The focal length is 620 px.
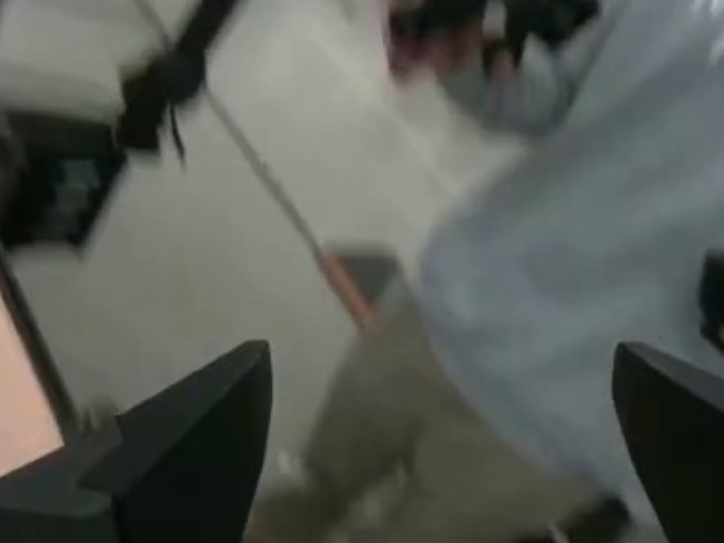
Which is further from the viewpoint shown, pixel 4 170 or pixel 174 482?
pixel 4 170

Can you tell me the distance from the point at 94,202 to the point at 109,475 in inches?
35.75

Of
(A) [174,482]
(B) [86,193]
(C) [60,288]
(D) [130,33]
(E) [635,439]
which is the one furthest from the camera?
(D) [130,33]

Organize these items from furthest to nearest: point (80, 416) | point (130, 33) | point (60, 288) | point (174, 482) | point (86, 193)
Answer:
point (130, 33), point (60, 288), point (86, 193), point (80, 416), point (174, 482)

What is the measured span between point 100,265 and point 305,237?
0.950m

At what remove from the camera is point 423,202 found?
3313 millimetres

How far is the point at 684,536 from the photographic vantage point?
0.274 ft

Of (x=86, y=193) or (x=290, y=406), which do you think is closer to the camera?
(x=86, y=193)

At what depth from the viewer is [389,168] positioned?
3.295 meters

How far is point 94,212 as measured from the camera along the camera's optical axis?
0.901 m

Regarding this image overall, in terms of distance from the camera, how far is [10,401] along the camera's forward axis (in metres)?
0.547

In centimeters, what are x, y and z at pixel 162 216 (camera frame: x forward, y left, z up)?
(219.4, 69.6, 19.5)

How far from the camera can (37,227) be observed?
86.3 cm

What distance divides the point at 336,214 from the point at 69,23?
1.369 m

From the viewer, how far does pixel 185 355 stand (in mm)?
1821

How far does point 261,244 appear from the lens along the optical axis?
242.2 centimetres

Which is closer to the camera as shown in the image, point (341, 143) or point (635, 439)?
point (635, 439)

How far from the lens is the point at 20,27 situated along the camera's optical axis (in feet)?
7.802

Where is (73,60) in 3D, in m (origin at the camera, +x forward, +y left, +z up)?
(2.443, 1.129, 0.830)

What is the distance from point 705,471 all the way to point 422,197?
3.287 metres

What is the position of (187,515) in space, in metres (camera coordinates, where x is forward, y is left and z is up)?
(0.072, 0.020, -0.028)

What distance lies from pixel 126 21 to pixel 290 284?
159.6cm

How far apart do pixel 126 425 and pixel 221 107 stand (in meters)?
2.919
